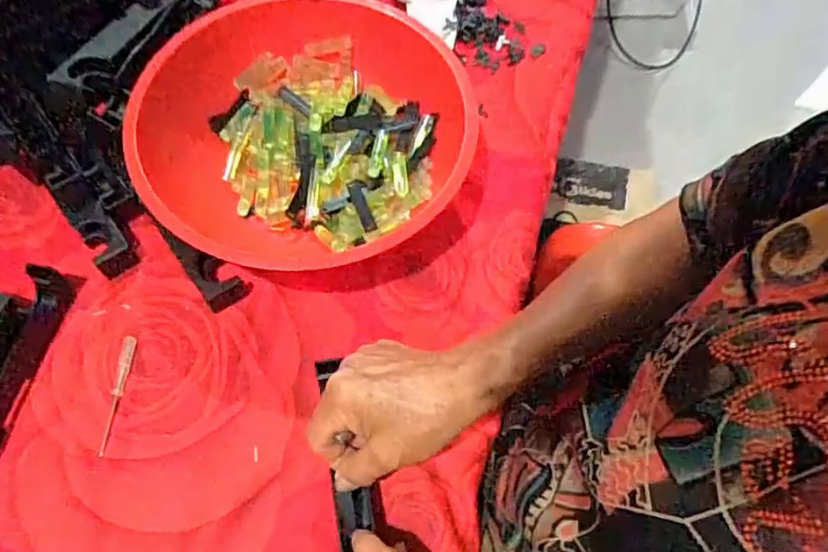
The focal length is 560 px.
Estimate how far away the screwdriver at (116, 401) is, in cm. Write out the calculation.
Opposite edges: (131, 336), (104, 455)
Actual span across the line of sight ~ 8.7 cm
Span in pixels = sqrt((131 - 104)**2 + (455 - 336)**2) = 122 px
Distance from the camera = focal length * actual span / span in pixels = 560 * 8.7 / 122 = 39.9 cm
